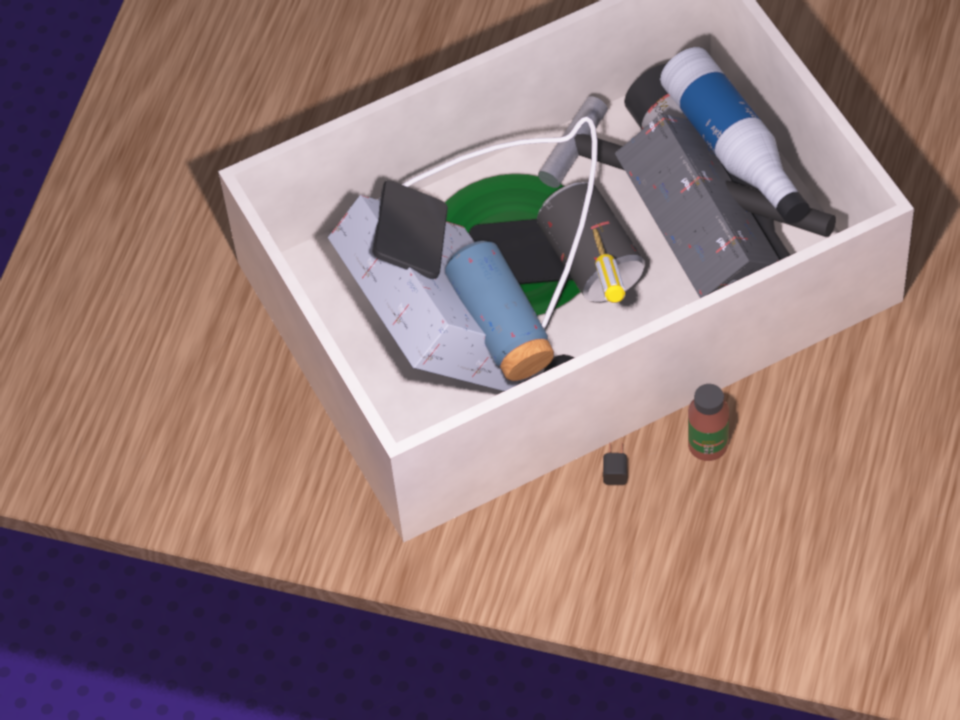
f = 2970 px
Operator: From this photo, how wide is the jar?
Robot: 0.2 feet
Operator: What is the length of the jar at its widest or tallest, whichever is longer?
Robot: 0.5 feet
